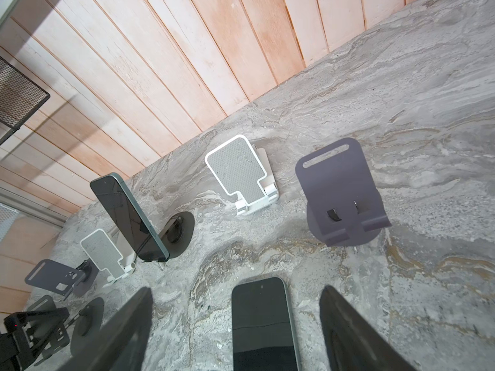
Query: For this image, determine the depth of the purple stand located at (346, 214).
Result: approx. 203 mm
Query: In order to align with the dark round phone stand located at (176, 233), should the arm translate left or right?
Result: left
Query: Guess how far the dark round phone stand located at (176, 233) is from the lens.
Result: approx. 384 mm
Query: How far do I need to slide sideways to line up with the purple stand located at (346, 214)?
Result: right by 108 mm
